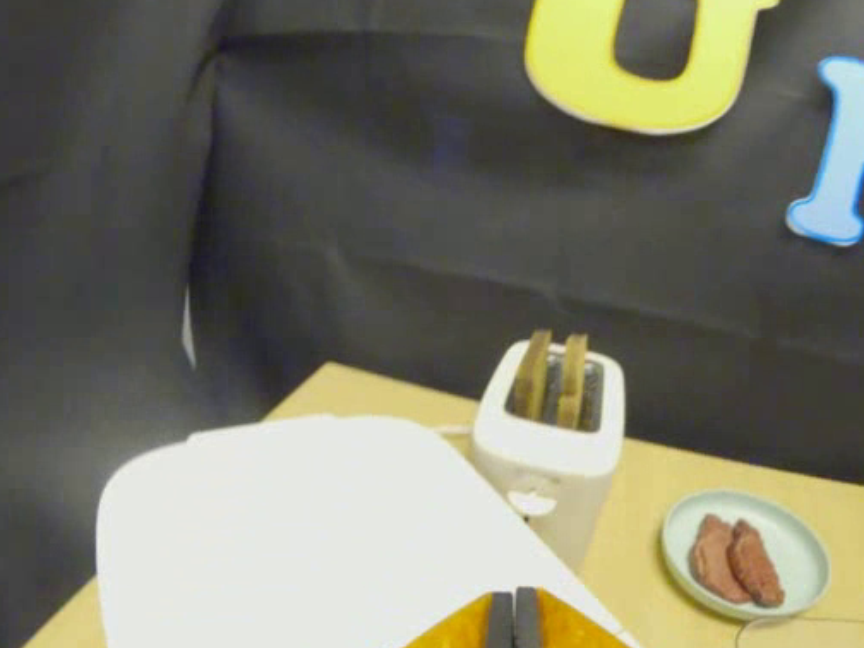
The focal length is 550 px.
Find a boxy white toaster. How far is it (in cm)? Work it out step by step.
Location: (544, 460)
Endpoints: (475, 420), (613, 471)
Size in pixels = sqrt((613 - 475)^2 + (471 - 420)^2) = 147 px
Real size ≈ 13.4 cm
Depth = focal length * real size / size in pixels = 550 * 13.4 / 147 = 50.1 cm
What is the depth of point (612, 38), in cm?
62.6
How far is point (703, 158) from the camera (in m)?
0.67
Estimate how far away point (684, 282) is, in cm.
74.1
